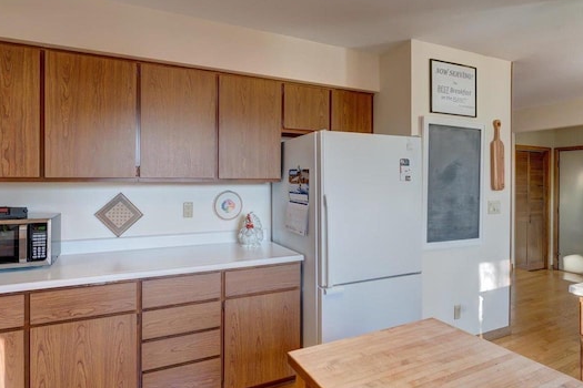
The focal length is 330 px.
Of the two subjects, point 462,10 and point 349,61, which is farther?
point 349,61

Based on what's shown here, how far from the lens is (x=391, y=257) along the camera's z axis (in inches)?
88.1

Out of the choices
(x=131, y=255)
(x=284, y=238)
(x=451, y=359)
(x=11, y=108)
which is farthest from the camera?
(x=284, y=238)

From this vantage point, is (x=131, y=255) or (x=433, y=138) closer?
(x=131, y=255)

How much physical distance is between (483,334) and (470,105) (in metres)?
1.94

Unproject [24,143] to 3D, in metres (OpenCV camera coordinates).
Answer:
(-1.51, -0.29, 1.77)

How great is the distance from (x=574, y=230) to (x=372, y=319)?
189 inches

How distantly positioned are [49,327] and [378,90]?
278cm

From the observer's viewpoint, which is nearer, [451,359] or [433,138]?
[451,359]

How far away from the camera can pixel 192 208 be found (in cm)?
251

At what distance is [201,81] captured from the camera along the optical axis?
221 cm

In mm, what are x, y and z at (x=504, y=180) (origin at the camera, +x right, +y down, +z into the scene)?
(1842, -120, 2963)

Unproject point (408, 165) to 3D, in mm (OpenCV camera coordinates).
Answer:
(790, -193, 2290)

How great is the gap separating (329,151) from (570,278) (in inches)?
194

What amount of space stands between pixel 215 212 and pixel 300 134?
0.91m

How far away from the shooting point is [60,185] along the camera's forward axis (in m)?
2.11

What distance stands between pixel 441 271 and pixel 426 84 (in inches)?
57.8

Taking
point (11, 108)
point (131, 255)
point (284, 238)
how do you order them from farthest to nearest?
point (284, 238) → point (131, 255) → point (11, 108)

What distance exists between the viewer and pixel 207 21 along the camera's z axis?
2.20m

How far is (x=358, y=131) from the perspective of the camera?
2.82 metres

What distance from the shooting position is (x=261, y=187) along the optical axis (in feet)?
9.08

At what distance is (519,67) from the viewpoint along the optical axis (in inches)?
125

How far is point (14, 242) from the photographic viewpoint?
1706 millimetres
